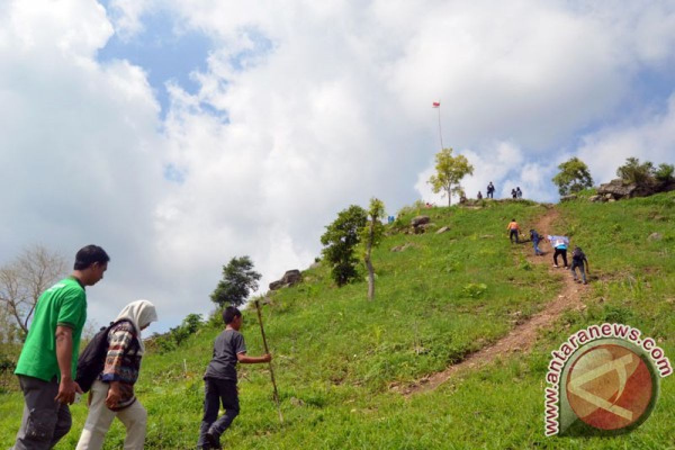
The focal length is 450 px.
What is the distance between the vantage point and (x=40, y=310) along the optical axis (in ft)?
15.0

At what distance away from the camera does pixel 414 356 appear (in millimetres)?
11648

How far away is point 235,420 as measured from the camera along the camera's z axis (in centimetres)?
851

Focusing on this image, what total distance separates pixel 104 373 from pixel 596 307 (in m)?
12.5

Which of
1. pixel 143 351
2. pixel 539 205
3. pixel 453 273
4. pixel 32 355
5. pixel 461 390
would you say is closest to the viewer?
pixel 32 355

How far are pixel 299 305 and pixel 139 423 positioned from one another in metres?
21.3

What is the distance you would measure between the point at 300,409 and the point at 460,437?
144 inches

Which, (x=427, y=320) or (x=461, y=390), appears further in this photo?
(x=427, y=320)

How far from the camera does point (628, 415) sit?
5.05 metres

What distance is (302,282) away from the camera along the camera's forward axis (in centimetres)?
3569

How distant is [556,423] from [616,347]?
135 cm

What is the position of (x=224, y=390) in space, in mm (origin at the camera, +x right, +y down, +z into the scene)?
(-1735, 2548, 6867)

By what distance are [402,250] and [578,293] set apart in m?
18.0

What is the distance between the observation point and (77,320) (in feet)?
14.8

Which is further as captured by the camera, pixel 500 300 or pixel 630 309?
pixel 500 300

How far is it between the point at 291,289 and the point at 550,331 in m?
23.8

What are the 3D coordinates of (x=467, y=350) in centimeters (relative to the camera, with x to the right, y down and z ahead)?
(338, 327, 1162)

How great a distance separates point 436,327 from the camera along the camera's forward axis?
44.4ft

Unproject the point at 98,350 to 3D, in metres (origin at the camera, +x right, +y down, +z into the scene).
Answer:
(-2.68, 1.41, 5.01)

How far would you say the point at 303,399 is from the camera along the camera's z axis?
9.41 meters

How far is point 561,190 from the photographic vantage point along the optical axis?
71438 mm

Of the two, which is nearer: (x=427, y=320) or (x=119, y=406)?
(x=119, y=406)

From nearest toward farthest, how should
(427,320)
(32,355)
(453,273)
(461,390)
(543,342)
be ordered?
(32,355)
(461,390)
(543,342)
(427,320)
(453,273)
